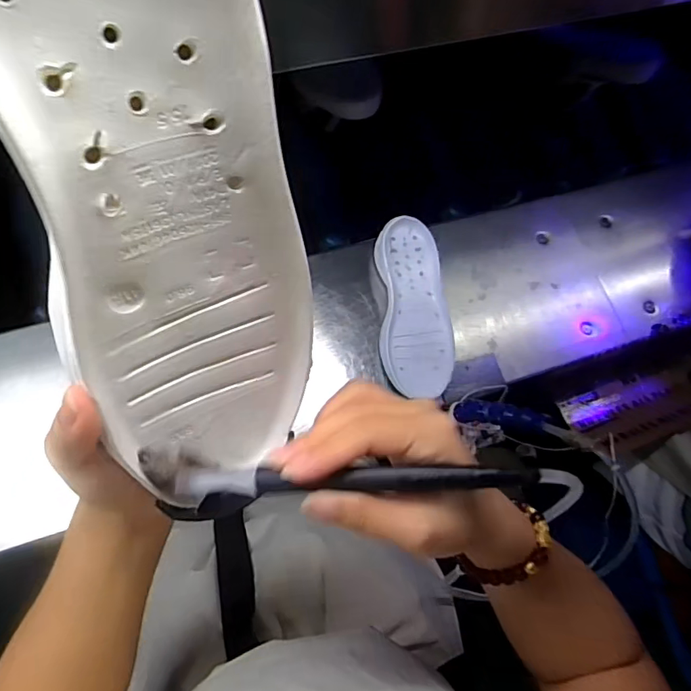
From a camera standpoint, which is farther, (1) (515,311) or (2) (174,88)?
(1) (515,311)

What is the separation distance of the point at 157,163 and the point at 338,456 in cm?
13.4

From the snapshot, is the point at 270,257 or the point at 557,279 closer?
the point at 270,257

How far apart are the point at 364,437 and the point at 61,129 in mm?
157

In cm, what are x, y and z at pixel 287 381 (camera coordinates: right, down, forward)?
(-2.9, 1.8, 25.6)

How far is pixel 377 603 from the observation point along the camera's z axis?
16.34 inches

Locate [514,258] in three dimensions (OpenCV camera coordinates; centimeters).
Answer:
(22.0, -11.4, 67.0)

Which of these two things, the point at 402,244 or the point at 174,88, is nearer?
the point at 174,88

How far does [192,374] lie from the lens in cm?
23.1

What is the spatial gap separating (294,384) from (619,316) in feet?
1.875

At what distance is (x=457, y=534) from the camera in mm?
235

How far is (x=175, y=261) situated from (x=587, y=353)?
0.585 meters

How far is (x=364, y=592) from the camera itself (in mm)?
422

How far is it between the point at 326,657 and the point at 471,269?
502 mm

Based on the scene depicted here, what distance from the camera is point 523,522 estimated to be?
0.890ft

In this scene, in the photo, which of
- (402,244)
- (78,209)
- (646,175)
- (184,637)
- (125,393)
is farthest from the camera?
(646,175)

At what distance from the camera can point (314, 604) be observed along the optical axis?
0.408 metres

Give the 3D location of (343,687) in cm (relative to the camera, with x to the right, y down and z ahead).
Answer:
(-0.1, 19.0, 28.1)

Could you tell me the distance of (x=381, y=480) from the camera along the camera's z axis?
0.735ft

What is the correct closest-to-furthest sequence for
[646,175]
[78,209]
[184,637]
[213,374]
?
[78,209] → [213,374] → [184,637] → [646,175]

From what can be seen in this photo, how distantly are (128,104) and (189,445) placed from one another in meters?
0.150

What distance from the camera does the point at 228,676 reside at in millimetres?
308

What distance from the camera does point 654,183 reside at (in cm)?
74.1
